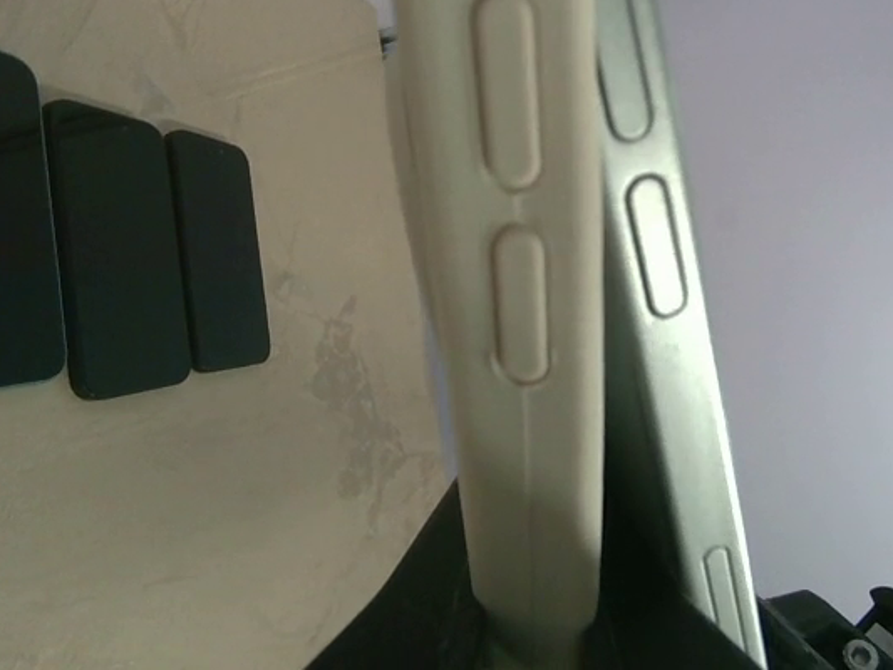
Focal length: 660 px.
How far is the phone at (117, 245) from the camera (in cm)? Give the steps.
Actual span ≈ 14.6 cm
Opposite edges: (105, 111), (132, 393)
Span in the image = √((132 - 105)² + (393 - 111)²) = 283 px
Distance from the camera = focal length × actual span / span in the image = 660 × 14.6 / 283 = 34.0 cm
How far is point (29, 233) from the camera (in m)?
0.283
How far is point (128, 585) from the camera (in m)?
0.308
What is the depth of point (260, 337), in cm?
43.2
